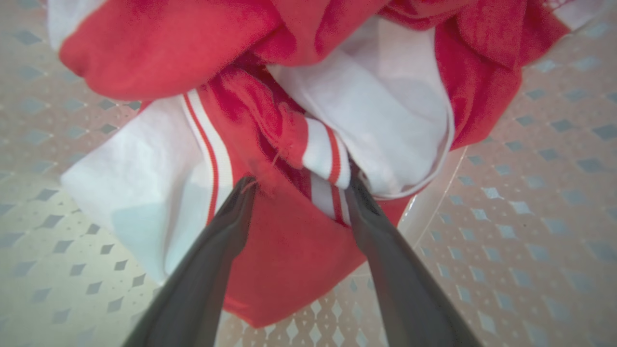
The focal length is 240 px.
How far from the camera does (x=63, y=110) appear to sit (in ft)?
0.346

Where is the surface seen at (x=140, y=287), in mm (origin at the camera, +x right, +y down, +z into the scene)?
(-86, 62, 117)

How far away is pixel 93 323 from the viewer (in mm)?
96

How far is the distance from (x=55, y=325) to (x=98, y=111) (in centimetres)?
10.0

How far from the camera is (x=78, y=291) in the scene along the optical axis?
0.330 ft

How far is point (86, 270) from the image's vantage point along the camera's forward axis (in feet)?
0.355

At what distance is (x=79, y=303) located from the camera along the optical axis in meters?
0.098

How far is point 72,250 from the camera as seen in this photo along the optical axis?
0.352 feet

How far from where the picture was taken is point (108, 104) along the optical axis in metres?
0.125

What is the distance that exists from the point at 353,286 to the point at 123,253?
0.131 metres

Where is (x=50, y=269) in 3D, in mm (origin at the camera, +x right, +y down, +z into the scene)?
(-114, 46, 97)

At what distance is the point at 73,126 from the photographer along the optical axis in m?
0.111

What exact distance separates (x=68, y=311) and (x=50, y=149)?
0.237 feet

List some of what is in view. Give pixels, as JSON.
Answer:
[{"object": "perforated basket floor", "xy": [530, 217]}]
